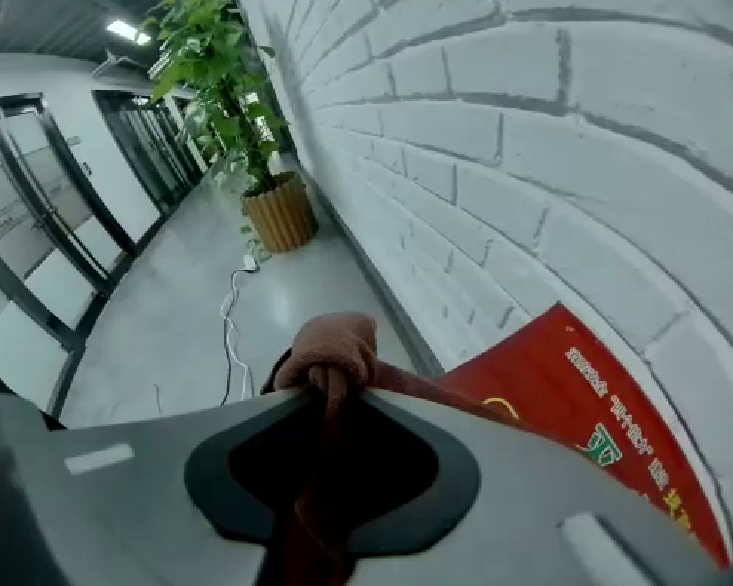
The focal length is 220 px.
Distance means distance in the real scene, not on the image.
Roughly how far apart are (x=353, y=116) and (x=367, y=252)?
52.2 cm

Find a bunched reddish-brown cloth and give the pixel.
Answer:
(334, 340)

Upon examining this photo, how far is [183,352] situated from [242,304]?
15.80 inches

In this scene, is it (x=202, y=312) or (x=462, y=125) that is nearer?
(x=462, y=125)

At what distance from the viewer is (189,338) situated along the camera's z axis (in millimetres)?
952

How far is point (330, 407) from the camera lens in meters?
0.097

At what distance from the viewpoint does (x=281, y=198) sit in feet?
3.439

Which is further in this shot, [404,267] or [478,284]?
[404,267]

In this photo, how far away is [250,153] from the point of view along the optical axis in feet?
2.896

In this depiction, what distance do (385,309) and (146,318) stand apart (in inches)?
65.91

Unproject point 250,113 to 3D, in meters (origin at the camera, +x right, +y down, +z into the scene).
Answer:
(-0.504, -0.808, 0.753)

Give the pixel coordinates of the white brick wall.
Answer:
(537, 134)

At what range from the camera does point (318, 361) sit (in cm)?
9.8

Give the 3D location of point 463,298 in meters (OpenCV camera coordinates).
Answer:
(0.145, 0.009, 0.325)

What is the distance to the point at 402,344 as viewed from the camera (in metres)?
0.731

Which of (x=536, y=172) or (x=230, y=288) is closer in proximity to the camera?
(x=536, y=172)

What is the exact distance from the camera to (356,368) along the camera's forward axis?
0.100 m

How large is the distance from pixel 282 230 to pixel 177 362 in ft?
2.927

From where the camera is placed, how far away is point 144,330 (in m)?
1.088
